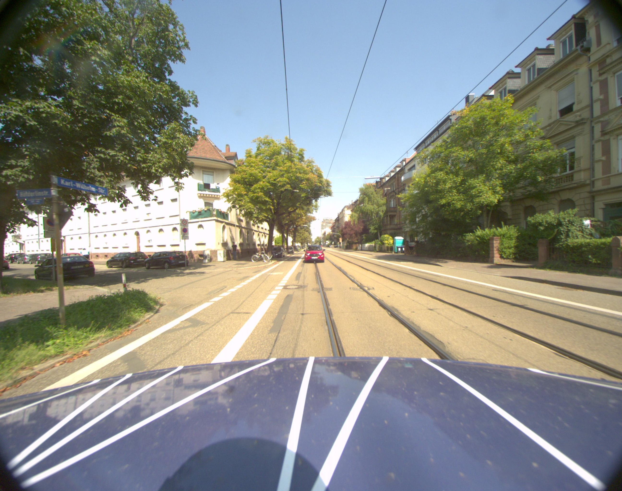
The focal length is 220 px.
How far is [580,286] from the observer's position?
308 inches

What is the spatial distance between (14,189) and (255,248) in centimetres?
2677

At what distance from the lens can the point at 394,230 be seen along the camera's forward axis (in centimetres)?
4350

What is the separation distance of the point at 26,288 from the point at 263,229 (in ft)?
101

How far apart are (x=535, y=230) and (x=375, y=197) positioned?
33910 mm

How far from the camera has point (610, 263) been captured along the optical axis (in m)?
8.35

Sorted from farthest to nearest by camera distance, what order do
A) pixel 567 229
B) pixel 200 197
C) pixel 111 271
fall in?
pixel 200 197
pixel 111 271
pixel 567 229

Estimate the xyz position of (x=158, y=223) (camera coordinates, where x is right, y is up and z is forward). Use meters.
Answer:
(-16.78, 2.69, 23.83)

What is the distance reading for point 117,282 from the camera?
11.5m

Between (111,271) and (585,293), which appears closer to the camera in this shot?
(585,293)

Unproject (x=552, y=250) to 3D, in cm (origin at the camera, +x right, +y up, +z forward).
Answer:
(1162, -13, 1058)

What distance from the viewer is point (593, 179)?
1325cm

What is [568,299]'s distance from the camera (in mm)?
6600

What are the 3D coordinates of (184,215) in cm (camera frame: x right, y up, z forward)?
(-1347, 338, 2298)

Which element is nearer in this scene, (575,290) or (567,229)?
(575,290)

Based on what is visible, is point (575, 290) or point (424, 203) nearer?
point (575, 290)

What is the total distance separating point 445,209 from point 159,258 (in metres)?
22.6

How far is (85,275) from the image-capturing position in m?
12.9

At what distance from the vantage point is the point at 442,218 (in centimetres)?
1753

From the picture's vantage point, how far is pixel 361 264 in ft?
60.9

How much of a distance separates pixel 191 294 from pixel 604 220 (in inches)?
904

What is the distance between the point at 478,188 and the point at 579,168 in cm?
733

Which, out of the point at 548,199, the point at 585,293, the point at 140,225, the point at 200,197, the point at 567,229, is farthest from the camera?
the point at 140,225
